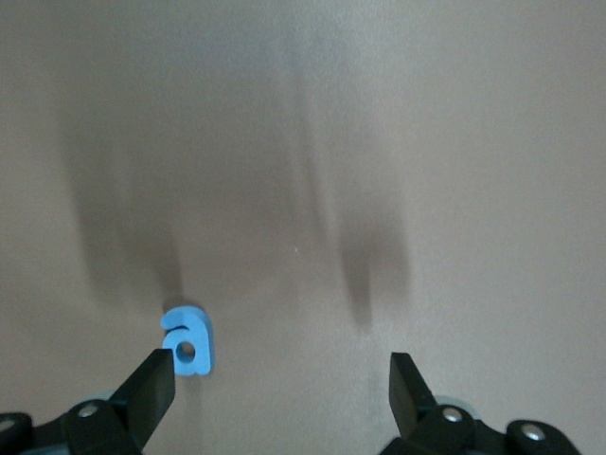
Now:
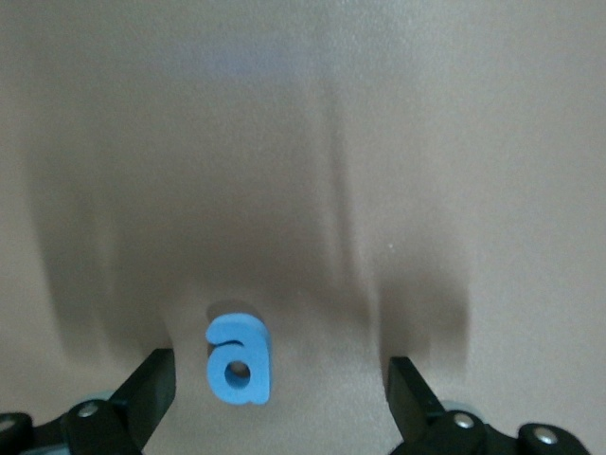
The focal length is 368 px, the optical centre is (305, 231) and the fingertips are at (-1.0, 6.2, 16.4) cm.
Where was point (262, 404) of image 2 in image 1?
[206, 374]
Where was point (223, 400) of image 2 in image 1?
[177, 373]
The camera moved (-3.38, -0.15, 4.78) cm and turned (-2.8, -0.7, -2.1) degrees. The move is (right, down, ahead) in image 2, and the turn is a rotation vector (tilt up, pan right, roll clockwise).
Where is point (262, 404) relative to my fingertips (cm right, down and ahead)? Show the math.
In image 1: (206, 374)
Lens distortion: small
With the camera's turn undone = (206, 374) rotated by (2.8, 0.7, 2.1) degrees = (208, 350)
Parallax in x = 208 − 262 = -54 px
Pixels from centre = 208 − 305 = -97 px
Depth = (focal length × move right − pixels from centre × move ahead) / parallax = (368 × (-3.38) − (-97) × 4.78) / (-54) = (-1243.84 − (-463.66)) / (-54) = -780.18 / (-54) = 14.4 cm
Right of the camera = (x − centre x) × depth / focal length = (262 − 305) × 14.4 / 368 = -1.7 cm
Down from the camera = (y − centre y) × depth / focal length = (404 − 231) × 14.4 / 368 = 6.8 cm
Offset = (right, down, depth) − fingertips = (-1.7, 6.8, 14.4) − (-1.0, 6.2, 16.4) = (-0.7, 0.6, -2.0) cm
Would the fingertips close on that exact spot? yes
